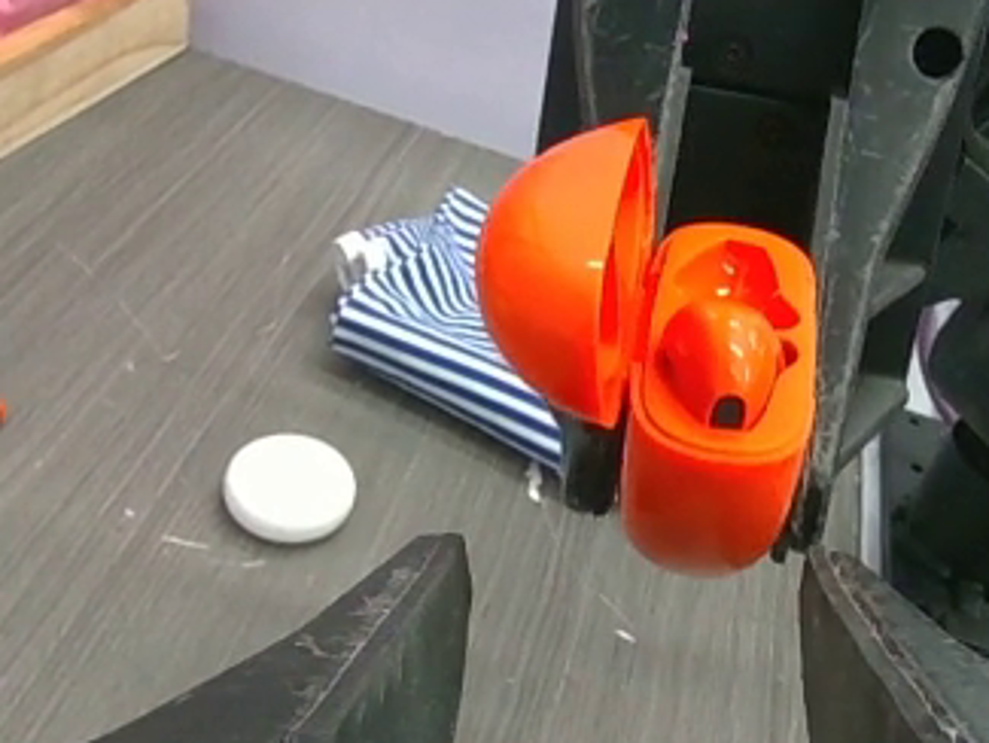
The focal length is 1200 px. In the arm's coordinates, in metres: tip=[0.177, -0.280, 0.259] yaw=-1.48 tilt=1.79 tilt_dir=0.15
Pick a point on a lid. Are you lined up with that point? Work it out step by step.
Lid: at (567, 232)
Where the gripper would land, going straight down: (627, 563)
Gap right in the picture ≈ -0.017 m
Gap up in the picture ≈ 0.002 m
Picture right, in the arm's axes = (cos(yaw), sin(yaw)) = (cos(-1.48), sin(-1.48)) = (0.091, -0.996)
Picture up, in the arm's axes = (-sin(yaw), cos(yaw)) = (0.996, 0.091)
Move = gap right × picture right + gap up × picture up = -0.017 × (0.091, -0.996) + 0.002 × (0.996, 0.091) = (0.000, 0.017) m
New position = tip + move = (0.177, -0.280) + (0.000, 0.017) = (0.177, -0.263) m
Length of the move = √(0.000² + 0.017²) = 0.017 m
Lined up (within 0.02 m)? 0.017 < 0.02, so yes
